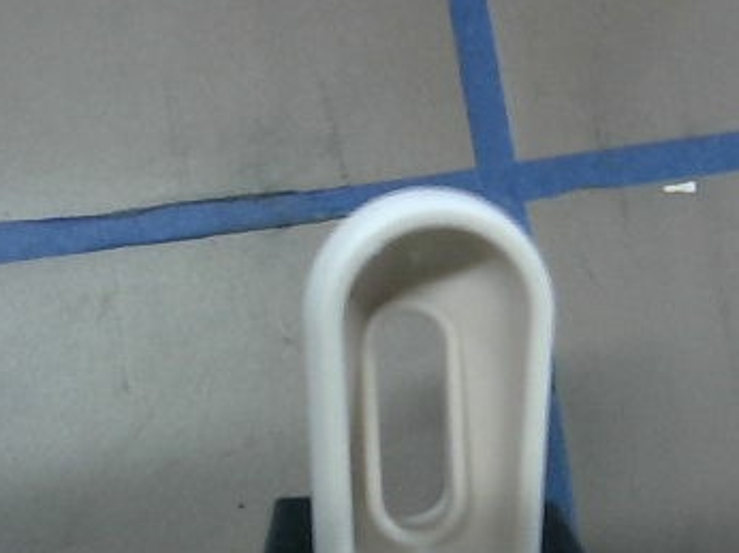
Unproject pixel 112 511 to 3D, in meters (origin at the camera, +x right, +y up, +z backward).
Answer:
(-0.061, -0.056, -0.233)

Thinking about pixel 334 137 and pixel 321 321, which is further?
pixel 334 137

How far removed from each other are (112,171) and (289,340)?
60mm

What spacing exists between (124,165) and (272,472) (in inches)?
3.26

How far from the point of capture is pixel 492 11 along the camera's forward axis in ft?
0.83

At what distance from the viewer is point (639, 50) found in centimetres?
25.4

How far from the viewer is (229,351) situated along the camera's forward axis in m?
0.24

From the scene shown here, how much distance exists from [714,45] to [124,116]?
147 millimetres

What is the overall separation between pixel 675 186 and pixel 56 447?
0.535 ft

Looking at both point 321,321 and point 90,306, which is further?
point 90,306

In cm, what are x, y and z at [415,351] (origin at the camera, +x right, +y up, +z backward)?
(1.0, -1.7, -22.2)

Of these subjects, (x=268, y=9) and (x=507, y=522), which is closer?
(x=507, y=522)

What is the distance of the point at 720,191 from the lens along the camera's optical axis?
0.819 ft

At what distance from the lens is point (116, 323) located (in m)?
0.24

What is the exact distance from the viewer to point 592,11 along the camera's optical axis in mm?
255

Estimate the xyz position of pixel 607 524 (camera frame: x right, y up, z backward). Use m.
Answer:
(0.057, -0.059, -0.237)

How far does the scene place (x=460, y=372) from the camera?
15.7 centimetres

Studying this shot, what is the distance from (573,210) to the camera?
0.812ft

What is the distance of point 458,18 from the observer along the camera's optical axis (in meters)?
0.25

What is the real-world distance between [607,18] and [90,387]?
0.513ft

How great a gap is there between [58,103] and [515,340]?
0.15 meters
